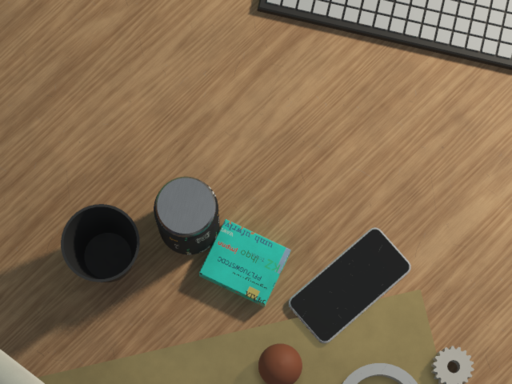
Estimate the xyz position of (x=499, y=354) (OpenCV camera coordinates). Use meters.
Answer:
(0.284, 0.190, 1.741)

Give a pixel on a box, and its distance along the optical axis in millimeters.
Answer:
[245, 262], 1731 millimeters

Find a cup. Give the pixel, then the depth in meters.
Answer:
(100, 243), 1.756 meters

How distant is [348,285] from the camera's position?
1744 mm

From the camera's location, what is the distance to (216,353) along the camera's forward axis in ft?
5.694

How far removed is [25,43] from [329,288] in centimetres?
47.2

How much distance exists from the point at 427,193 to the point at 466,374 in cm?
22.1

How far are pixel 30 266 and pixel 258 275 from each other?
26.9 centimetres

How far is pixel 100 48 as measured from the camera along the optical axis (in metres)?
1.806

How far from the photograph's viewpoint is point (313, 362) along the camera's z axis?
1.735 metres

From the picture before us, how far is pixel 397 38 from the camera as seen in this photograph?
179.8 cm

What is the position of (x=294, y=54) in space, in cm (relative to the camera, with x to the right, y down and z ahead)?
(4.7, -16.6, 180.7)

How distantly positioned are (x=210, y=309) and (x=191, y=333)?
1.39 inches

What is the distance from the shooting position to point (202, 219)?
163.7 cm

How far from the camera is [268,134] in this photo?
5.866ft

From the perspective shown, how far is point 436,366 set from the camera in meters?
1.714
